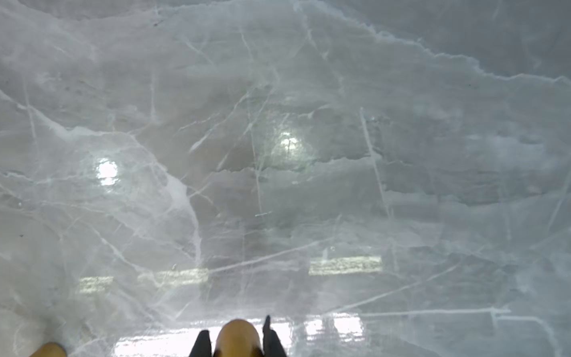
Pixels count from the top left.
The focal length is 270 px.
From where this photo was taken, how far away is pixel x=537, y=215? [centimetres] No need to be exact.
15 centimetres
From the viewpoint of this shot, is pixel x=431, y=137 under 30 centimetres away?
Yep
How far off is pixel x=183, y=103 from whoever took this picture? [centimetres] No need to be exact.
13 centimetres
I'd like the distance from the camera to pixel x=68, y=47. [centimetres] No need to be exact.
13 centimetres
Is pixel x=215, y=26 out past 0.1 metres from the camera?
Yep
